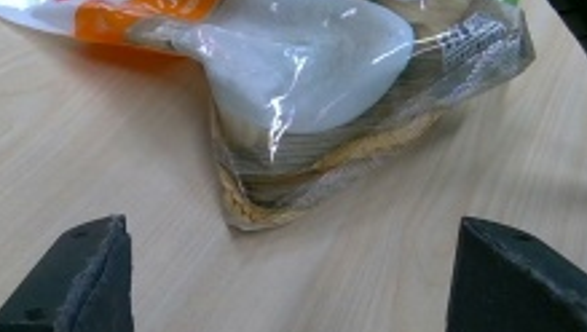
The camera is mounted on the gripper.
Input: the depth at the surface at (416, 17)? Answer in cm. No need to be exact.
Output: The depth is 23 centimetres.
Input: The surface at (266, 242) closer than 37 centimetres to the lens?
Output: Yes.
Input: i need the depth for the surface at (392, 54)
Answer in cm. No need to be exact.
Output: Somewhere near 22 centimetres.
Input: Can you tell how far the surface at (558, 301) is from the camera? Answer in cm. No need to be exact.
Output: It's about 8 centimetres away.
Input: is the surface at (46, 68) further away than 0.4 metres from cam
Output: No.
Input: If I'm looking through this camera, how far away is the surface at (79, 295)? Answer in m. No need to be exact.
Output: It's about 0.07 metres away.
